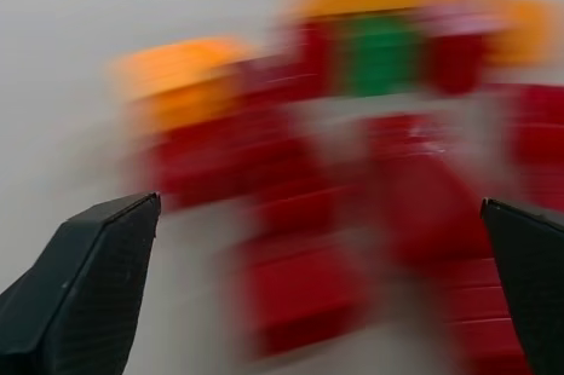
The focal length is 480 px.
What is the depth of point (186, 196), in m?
0.157
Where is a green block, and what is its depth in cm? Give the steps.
Position in the image: (380, 41)
Edge pixels: (380, 15), (380, 94)
Size in pixels = 94 - 15 = 79 px
True size ≈ 3.4 cm
Depth = focal length × true size / size in pixels = 480 × 3.4 / 79 = 20.7 cm
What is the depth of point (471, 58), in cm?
20.2
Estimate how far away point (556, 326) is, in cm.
7.6
